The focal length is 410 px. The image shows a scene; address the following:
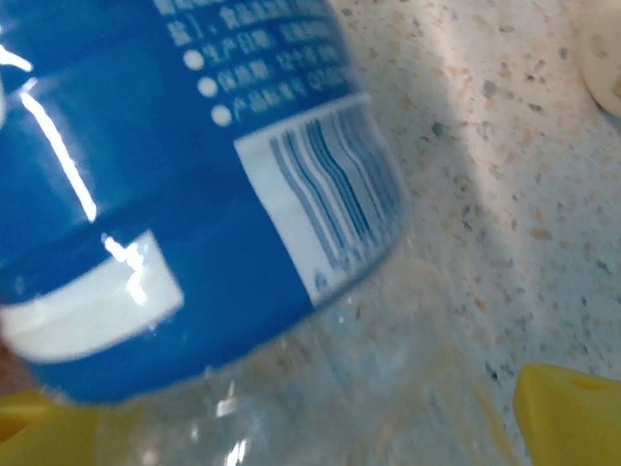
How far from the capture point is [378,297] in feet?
0.366

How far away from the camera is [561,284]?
118 mm

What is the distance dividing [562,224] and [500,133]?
0.108ft

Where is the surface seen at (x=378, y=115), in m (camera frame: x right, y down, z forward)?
(0.017, -0.030, 0.103)

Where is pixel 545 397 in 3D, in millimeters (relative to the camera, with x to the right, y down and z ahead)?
(47, 33, 80)

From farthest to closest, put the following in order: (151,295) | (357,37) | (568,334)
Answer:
1. (568,334)
2. (357,37)
3. (151,295)

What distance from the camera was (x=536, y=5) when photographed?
0.338ft

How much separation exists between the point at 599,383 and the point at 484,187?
5.4cm

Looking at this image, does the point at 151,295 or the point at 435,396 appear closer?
the point at 151,295

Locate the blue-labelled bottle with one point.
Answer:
(172,165)

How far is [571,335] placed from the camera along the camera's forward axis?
12.1 centimetres

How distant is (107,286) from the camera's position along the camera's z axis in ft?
0.164

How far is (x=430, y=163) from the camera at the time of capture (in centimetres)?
10.7

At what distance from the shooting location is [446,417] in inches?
4.75

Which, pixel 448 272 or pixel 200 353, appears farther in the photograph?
pixel 448 272

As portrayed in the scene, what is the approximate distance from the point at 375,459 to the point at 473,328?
48 mm

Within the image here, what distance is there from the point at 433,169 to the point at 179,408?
0.093 metres

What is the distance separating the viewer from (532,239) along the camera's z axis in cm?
11.4
